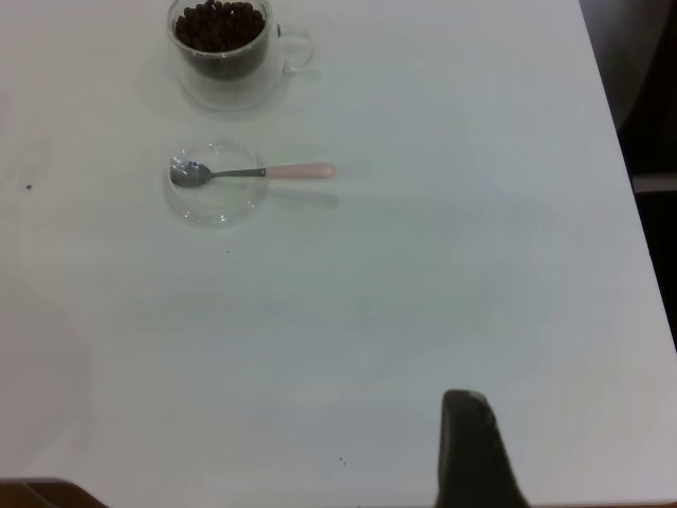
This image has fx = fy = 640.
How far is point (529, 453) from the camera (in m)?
0.45
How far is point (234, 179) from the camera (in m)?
0.56
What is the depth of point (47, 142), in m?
0.58
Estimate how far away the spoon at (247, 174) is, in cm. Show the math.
Physical span ≈ 14.0 cm
Edges: (170, 174), (333, 174)
Span in the image = 333 − 170 = 163 px
Distance = focal length × physical span / span in the image = 640 × 14.0 / 163 = 55.0 cm
